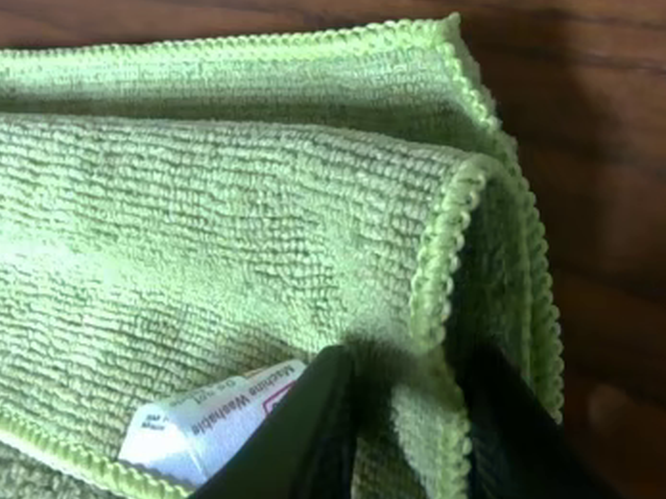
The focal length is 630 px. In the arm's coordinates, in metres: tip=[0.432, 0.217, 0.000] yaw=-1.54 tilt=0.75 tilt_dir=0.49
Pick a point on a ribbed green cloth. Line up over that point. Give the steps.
Ribbed green cloth: at (110, 223)
Spot straight below the gripper: (403, 394)
Error right in the image: about -0.058 m
Error up in the image: about 0.028 m
Image right, in the arm's axes = (cos(yaw), sin(yaw)) = (cos(-1.54), sin(-1.54)) = (0.031, -1.000)
Image up, in the arm's axes = (-sin(yaw), cos(yaw)) = (1.000, 0.031)
Move = error right * image right + error up * image up = -0.058 * (0.031, -1.000) + 0.028 * (1.000, 0.031) = (0.026, 0.059) m
Goal = tip + move = (0.432, 0.217) + (0.026, 0.059) = (0.458, 0.276) m
Distance to move = sqrt(0.026^2 + 0.059^2) = 0.064 m
Already lined up (within 0.02 m)? 0.064 >= 0.02, so no
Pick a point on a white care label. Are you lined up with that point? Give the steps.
White care label: at (190, 428)
Spot straight below the gripper: (403, 394)
Error right in the image: about -0.030 m
Error up in the image: about -0.005 m
Image right, in the arm's axes = (cos(yaw), sin(yaw)) = (cos(-1.54), sin(-1.54)) = (0.031, -1.000)
Image up, in the arm's axes = (-sin(yaw), cos(yaw)) = (1.000, 0.031)
Move = error right * image right + error up * image up = -0.030 * (0.031, -1.000) + (-0.005) * (1.000, 0.031) = (-0.006, 0.030) m
Goal = tip + move = (0.432, 0.217) + (-0.006, 0.030) = (0.426, 0.247) m
Distance to move = sqrt((-0.006)^2 + 0.030^2) = 0.031 m
Lined up (within 0.02 m)? 0.031 >= 0.02, so no
